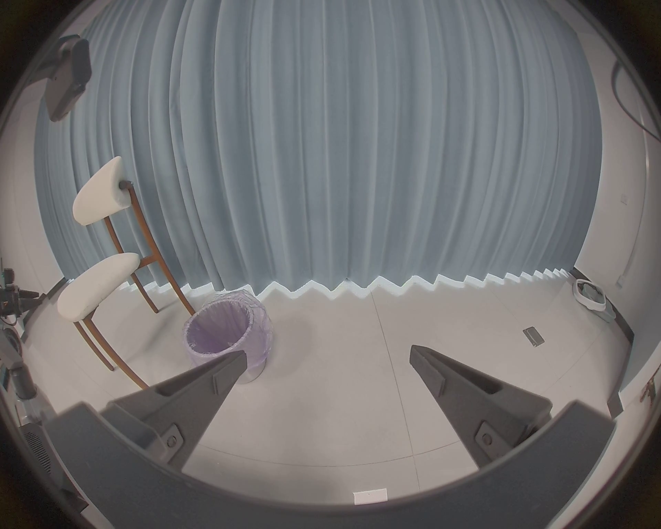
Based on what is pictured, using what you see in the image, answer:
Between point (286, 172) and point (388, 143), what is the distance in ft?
1.304

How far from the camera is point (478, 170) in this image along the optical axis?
0.562 meters

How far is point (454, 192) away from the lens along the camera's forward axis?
24.84 inches

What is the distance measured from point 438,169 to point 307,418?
38.48 inches

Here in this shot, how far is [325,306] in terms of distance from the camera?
824 mm

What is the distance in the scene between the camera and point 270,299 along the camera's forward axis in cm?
87.6

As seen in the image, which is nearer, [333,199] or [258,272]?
[333,199]

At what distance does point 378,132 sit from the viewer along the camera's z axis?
1.674 ft

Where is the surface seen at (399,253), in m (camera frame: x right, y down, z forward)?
(0.334, -0.053, 0.825)

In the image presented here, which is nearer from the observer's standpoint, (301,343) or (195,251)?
(301,343)

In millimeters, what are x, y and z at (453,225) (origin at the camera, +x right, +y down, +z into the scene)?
(560, -177, 705)

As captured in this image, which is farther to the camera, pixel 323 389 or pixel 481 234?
pixel 481 234

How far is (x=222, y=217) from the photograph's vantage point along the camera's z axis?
2.421 ft

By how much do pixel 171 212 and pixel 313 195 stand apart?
2.329ft

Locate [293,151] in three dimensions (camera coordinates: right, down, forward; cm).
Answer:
(-13.9, -43.6, 61.0)

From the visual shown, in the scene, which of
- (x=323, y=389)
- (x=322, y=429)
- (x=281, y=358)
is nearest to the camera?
(x=322, y=429)

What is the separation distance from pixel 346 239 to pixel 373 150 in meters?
0.390

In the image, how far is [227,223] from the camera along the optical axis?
76.6 cm

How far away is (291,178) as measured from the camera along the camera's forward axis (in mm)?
655

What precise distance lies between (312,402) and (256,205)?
0.788 meters

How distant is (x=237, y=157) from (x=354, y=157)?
455 millimetres

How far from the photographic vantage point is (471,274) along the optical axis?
2.840ft

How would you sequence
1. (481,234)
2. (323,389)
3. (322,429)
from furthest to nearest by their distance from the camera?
(481,234)
(323,389)
(322,429)
